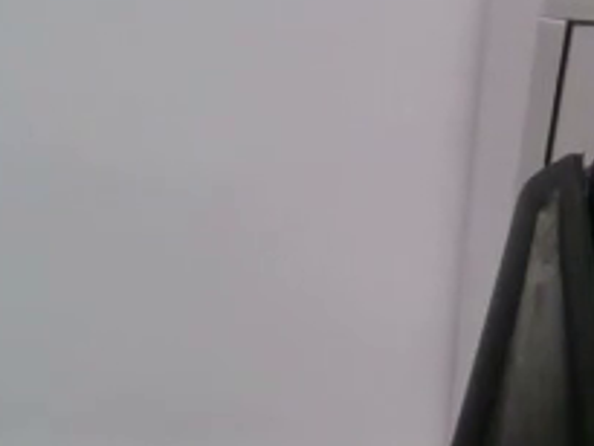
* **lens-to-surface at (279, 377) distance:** 76.8 cm
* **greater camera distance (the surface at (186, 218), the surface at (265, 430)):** The surface at (265, 430)
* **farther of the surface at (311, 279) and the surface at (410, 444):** The surface at (410, 444)
